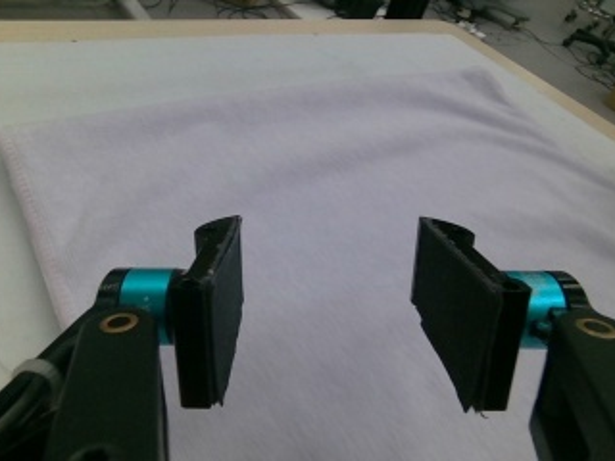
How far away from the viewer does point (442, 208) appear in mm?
244

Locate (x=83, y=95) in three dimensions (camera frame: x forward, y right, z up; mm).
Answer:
(227, -126, 76)

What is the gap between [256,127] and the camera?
24.9 cm

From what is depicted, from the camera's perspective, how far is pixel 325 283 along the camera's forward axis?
182mm

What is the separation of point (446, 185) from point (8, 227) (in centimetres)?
23.1

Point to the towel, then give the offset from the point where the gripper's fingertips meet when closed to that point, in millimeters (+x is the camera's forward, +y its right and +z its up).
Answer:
[343,162], offset (137, 16, 47)

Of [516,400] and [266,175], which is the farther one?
[266,175]

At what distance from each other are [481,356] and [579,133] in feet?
1.242

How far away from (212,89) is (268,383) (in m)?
0.196

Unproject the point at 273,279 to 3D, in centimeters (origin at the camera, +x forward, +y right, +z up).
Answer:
(17.6, -1.4, -2.1)

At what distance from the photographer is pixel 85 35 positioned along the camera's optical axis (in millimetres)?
278

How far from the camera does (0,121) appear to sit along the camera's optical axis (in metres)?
0.196

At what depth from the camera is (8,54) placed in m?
0.234

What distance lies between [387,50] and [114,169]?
0.974 ft

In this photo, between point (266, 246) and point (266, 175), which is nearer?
point (266, 246)

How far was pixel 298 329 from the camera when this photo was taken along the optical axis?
163mm

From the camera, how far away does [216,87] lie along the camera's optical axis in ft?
0.882

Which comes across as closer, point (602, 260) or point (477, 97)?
point (602, 260)
